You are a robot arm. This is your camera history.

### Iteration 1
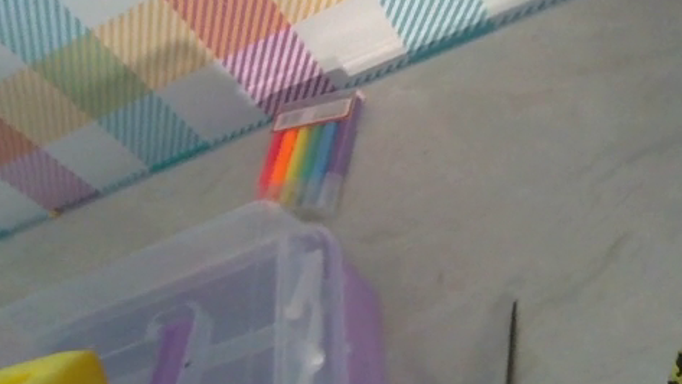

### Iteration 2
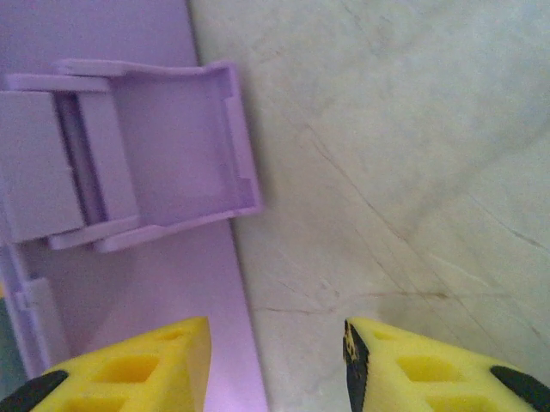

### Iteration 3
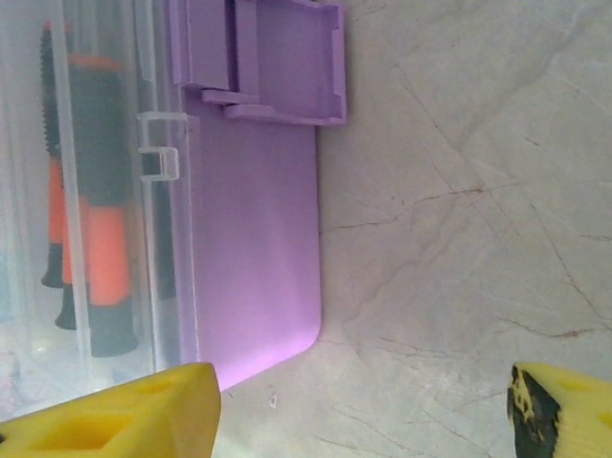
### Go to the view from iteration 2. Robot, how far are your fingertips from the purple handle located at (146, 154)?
6.2 cm

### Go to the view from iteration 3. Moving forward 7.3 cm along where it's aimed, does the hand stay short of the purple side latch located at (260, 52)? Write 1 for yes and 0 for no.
1

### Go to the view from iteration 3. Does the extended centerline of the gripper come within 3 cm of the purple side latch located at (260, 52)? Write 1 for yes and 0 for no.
0

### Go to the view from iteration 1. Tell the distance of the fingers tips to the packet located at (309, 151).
43.8 cm

